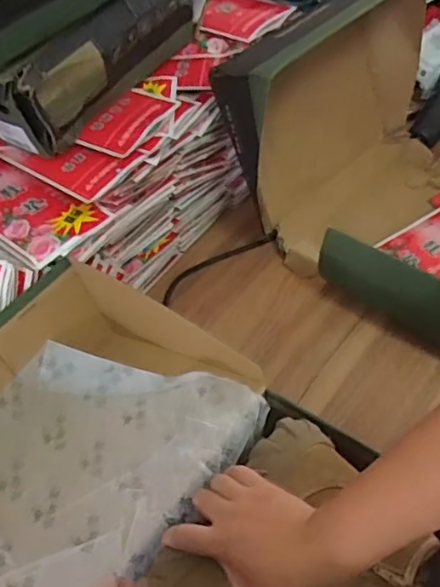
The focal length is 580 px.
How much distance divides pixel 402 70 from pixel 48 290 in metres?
0.67

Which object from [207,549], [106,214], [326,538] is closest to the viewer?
[326,538]

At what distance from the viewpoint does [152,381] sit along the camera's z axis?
648mm

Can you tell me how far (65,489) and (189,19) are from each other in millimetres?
603

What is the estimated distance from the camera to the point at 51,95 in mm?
658

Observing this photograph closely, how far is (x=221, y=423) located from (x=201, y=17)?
0.57 meters

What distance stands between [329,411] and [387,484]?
0.32m

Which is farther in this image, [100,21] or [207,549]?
[100,21]

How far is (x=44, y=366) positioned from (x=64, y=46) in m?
0.35

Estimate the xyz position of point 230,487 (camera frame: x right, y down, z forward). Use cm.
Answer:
(0.9, 16.4, 48.4)

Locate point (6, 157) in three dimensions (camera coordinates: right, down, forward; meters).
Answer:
(-0.271, -0.172, 0.756)

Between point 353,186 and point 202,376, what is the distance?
44.6cm

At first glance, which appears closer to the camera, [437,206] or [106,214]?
[106,214]

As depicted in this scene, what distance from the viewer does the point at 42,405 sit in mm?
665

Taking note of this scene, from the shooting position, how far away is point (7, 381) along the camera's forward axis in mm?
659

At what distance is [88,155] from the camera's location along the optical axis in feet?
2.38

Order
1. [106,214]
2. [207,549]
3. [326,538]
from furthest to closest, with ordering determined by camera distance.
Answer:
[106,214] → [207,549] → [326,538]

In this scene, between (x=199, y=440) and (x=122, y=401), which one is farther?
(x=122, y=401)

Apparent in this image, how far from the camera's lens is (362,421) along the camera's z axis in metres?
0.71

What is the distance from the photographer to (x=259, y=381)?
0.60 meters

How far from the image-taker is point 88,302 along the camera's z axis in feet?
2.34

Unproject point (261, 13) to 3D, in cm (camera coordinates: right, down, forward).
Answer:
(6.2, -41.1, 86.5)

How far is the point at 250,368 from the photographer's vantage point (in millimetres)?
596
